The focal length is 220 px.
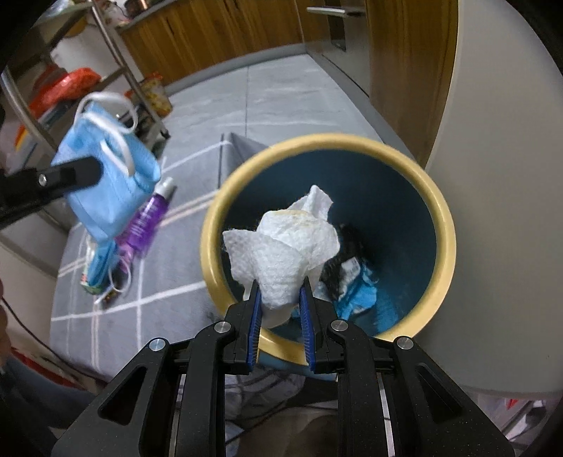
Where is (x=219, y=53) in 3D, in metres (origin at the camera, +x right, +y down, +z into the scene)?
(-0.446, -1.260, 1.094)

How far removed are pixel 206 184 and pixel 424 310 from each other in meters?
0.311

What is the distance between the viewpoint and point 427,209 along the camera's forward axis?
0.192 m

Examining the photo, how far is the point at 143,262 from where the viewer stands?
0.263 meters

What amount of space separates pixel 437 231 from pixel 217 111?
1.049 m

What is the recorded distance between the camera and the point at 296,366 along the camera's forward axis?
14.1 cm

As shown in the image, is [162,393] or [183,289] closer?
[162,393]

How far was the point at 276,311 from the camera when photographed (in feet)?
0.350

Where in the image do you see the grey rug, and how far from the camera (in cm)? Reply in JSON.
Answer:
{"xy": [169, 281], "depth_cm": 23.7}

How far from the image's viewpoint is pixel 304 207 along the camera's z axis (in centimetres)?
14.8

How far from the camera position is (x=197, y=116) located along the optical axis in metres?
0.932

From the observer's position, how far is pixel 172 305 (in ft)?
0.722

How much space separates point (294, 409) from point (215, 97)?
1368mm

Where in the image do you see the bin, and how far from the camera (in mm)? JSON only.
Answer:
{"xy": [447, 225], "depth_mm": 164}

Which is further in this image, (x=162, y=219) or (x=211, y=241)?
(x=162, y=219)

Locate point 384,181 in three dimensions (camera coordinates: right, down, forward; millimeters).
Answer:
(130, -65, 250)

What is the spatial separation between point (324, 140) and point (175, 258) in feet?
0.795

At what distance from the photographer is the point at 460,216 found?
0.179m

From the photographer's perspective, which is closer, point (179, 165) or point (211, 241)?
point (211, 241)
